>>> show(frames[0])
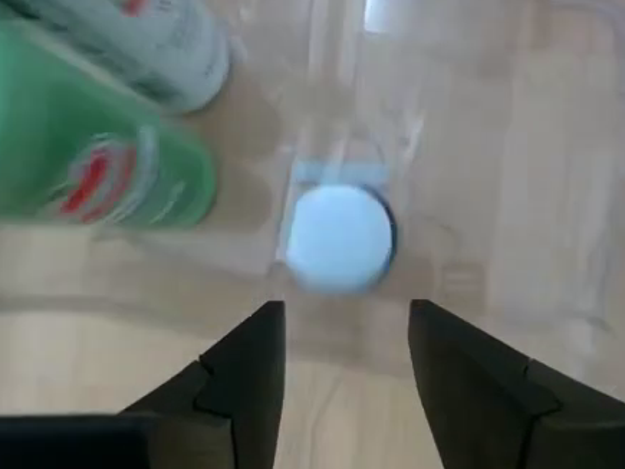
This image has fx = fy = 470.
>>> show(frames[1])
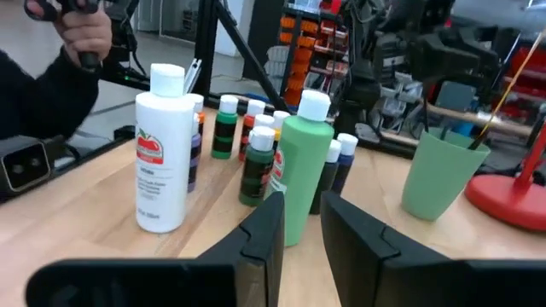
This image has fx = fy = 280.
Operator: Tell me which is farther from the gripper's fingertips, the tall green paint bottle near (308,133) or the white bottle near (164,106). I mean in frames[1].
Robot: the white bottle
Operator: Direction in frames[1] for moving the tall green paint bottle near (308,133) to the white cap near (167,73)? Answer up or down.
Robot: up
